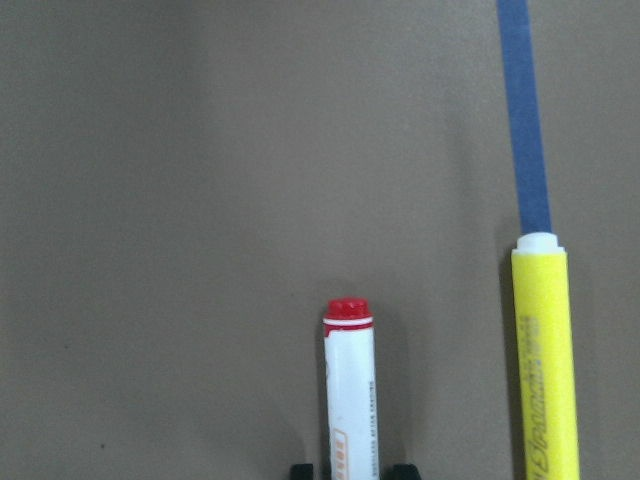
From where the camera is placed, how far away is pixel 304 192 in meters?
0.155

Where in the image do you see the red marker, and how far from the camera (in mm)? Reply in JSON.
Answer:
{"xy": [350, 399], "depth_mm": 140}

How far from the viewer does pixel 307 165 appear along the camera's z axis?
6.11 inches

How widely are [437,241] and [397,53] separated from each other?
6.4cm

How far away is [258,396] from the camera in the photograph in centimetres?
15.6

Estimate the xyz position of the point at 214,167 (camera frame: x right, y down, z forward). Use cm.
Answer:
(-3.6, -2.5, 15.6)

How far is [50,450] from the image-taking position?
159 millimetres

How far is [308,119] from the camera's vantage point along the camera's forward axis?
155mm

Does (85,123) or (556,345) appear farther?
(85,123)

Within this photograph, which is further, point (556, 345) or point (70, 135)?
point (70, 135)

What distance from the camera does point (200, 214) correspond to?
15.7 centimetres

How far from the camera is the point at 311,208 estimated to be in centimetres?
15.5

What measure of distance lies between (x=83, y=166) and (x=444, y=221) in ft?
0.405

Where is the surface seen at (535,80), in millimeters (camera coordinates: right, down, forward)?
(71, -53, 152)

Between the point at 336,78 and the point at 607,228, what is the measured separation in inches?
3.99

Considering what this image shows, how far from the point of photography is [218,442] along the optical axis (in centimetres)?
15.6

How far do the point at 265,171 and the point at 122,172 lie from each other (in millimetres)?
49
